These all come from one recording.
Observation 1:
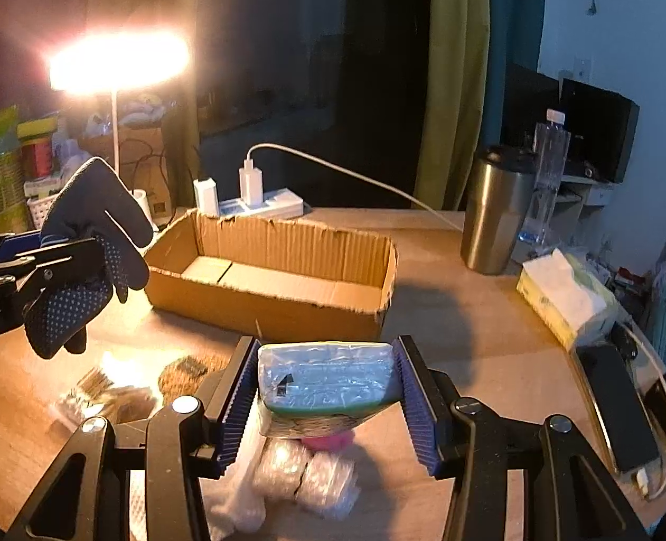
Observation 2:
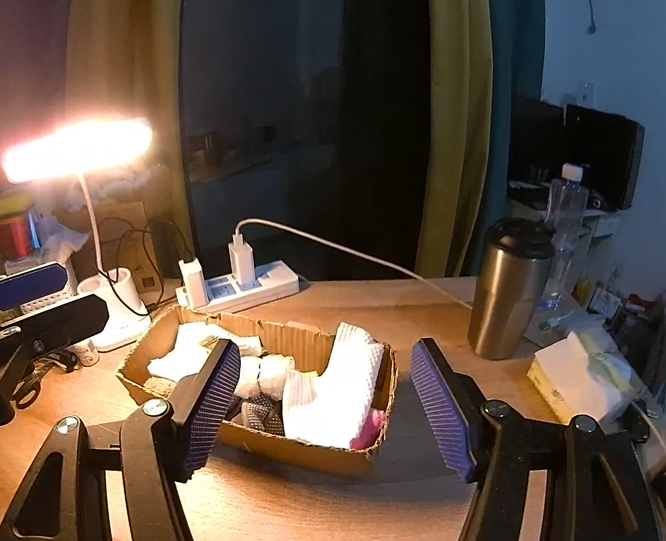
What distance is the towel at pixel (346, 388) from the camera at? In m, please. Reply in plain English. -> From the lens, the towel at pixel (346, 388) is about 0.271 meters away.
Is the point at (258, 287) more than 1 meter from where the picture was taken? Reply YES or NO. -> NO
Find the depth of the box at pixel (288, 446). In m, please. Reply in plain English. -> Relative to the camera, the box at pixel (288, 446) sits at a depth of 0.225 meters.
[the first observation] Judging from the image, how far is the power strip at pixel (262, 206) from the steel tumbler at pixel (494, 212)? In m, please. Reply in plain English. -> The power strip at pixel (262, 206) and the steel tumbler at pixel (494, 212) sit about 0.351 meters from each other.
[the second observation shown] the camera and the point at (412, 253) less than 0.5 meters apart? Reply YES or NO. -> NO
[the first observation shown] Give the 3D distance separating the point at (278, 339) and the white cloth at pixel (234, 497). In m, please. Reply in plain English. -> The point at (278, 339) and the white cloth at pixel (234, 497) sit about 0.167 meters from each other.
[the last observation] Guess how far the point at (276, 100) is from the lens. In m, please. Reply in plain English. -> The z-distance from the camera to the point at (276, 100) is 0.736 meters.
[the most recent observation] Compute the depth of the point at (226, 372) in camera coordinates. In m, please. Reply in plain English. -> The z-distance from the camera to the point at (226, 372) is 0.109 meters.
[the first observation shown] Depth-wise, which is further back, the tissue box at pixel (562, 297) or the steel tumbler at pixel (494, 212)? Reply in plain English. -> Of the tissue box at pixel (562, 297) and the steel tumbler at pixel (494, 212), the more remote from the camera is the steel tumbler.
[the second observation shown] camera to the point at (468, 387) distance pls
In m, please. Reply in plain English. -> The distance between the lens and the point at (468, 387) is 0.090 meters.
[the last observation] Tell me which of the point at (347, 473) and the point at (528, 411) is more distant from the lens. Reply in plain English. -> From the camera's viewpoint, the farther of the point at (347, 473) and the point at (528, 411) is the point at (528, 411).
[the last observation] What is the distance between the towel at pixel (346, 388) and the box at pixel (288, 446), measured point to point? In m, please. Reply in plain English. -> A string stretched from the towel at pixel (346, 388) to the box at pixel (288, 446) would measure 0.073 meters.
